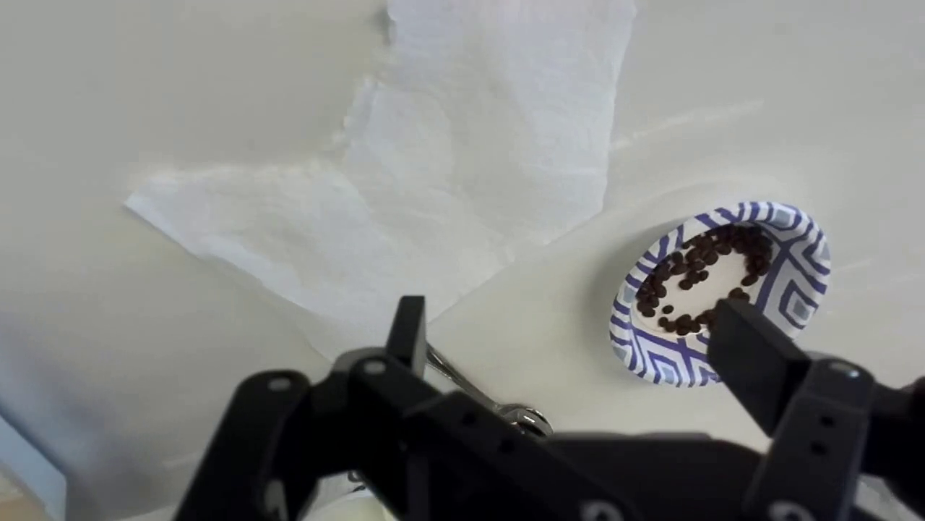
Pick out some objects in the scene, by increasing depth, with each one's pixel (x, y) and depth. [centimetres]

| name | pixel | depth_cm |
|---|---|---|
| white paper towel | [483, 138] | 30.1 |
| blue patterned paper bowl | [795, 285] | 35.9 |

